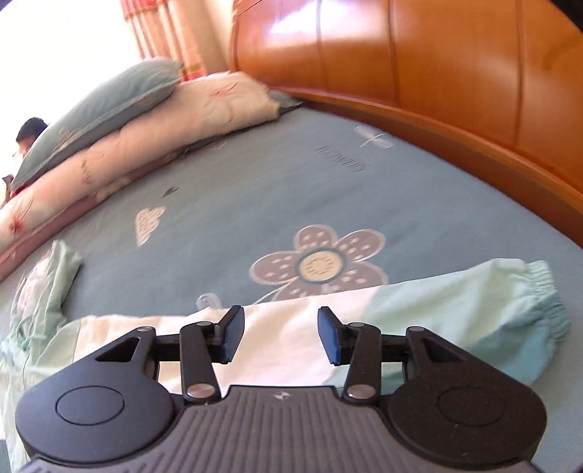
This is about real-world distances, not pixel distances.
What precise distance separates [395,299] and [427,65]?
0.41m

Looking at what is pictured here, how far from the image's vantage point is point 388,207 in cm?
34.2

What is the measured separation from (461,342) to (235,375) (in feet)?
0.64

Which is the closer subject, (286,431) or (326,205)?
(286,431)

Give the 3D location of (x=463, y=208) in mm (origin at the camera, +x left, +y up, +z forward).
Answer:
(-241, 54, 300)

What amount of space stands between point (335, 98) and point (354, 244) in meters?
0.46

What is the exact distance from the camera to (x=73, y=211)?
2.148ft

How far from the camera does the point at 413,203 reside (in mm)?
335

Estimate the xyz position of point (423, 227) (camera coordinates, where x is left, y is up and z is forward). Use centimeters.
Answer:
(-17.2, 2.6, 29.8)

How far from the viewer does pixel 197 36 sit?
1.61 meters

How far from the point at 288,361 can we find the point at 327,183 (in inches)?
11.56

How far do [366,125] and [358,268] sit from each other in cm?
41.8

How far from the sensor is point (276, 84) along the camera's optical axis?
88.4 centimetres

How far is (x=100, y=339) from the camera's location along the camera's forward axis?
0.923 ft

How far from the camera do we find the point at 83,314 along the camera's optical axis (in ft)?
1.12

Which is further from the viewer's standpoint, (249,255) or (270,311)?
(249,255)

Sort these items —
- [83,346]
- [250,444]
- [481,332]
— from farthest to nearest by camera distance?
[83,346]
[481,332]
[250,444]

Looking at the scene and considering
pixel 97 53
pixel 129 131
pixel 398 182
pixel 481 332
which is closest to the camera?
pixel 481 332

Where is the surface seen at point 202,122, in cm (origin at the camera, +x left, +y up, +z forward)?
(22.1, 35.0, 66.7)

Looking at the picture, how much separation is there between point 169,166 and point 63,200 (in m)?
0.35

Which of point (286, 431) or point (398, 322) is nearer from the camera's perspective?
point (286, 431)

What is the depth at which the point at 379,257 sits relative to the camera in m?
0.29
